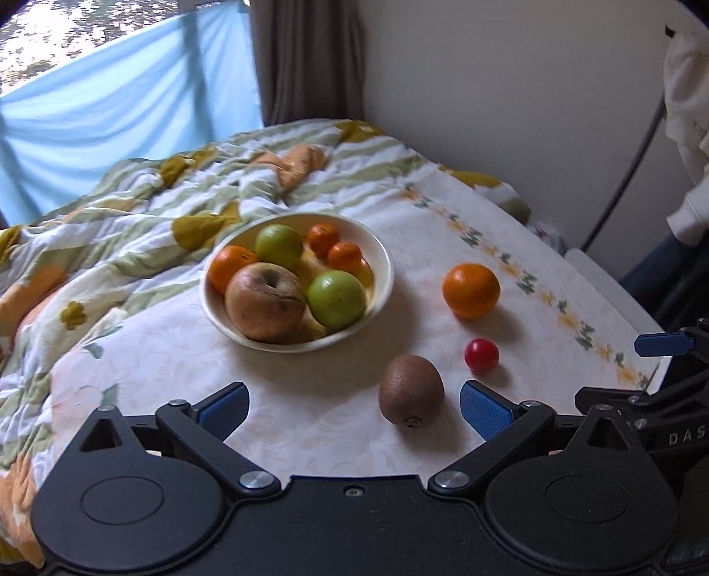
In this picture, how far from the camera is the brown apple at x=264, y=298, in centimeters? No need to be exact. about 25 centimeters
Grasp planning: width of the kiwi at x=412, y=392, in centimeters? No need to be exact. about 5 centimeters
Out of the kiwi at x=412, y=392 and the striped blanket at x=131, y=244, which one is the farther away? the striped blanket
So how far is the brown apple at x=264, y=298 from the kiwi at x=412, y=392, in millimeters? about 133 millimeters
